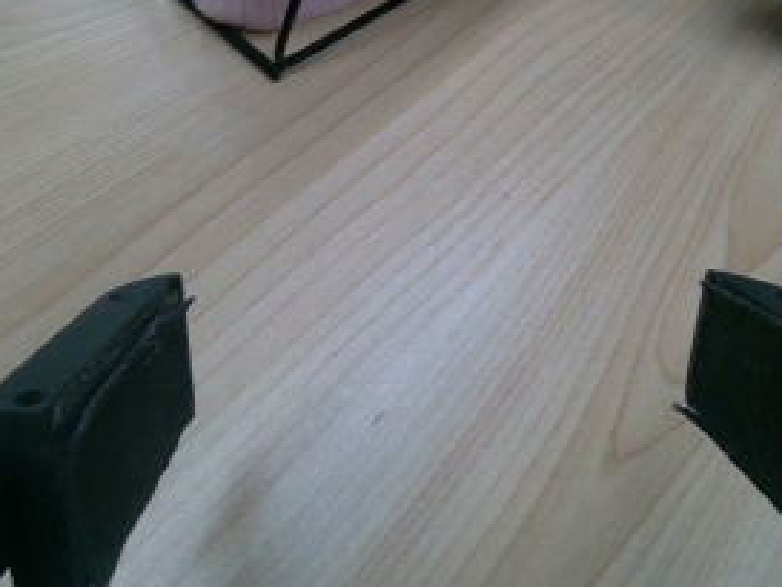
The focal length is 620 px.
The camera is fifteen centimetres above the table.
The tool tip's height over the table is five centimetres.
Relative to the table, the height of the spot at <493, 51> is zero centimetres.
